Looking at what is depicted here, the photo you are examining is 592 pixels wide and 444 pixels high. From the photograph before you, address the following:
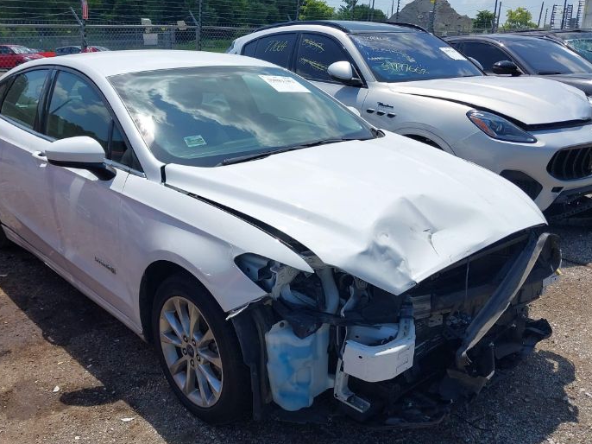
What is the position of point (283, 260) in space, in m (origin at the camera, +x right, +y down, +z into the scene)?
(-0.05, 0.15, 2.36)

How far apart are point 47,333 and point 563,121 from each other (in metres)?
4.32

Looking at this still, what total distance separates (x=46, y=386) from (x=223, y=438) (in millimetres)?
1104

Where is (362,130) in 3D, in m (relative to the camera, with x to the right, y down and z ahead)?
(0.42, -0.58, 3.86)

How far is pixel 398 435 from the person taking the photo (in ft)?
9.36

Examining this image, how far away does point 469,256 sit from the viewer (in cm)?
261

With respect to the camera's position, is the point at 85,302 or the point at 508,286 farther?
the point at 85,302

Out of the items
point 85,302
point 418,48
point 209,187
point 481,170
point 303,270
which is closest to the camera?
point 303,270

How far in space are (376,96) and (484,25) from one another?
41434mm

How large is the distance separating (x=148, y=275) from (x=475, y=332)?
1540 millimetres

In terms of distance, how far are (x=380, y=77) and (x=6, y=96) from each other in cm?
324

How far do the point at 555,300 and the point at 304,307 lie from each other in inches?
99.7

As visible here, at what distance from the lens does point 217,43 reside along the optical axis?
13.3 m

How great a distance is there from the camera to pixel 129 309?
10.4 ft

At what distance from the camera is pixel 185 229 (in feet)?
8.84

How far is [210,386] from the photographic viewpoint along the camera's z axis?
9.12 feet

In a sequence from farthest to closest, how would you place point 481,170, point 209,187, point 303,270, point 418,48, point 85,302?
1. point 418,48
2. point 85,302
3. point 481,170
4. point 209,187
5. point 303,270

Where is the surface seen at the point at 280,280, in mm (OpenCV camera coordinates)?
(-65, 234, 2415)

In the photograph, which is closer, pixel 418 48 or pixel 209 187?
pixel 209 187

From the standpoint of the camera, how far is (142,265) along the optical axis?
292 cm

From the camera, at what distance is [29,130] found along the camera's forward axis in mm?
4035

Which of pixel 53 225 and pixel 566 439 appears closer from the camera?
pixel 566 439

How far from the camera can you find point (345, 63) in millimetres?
5595
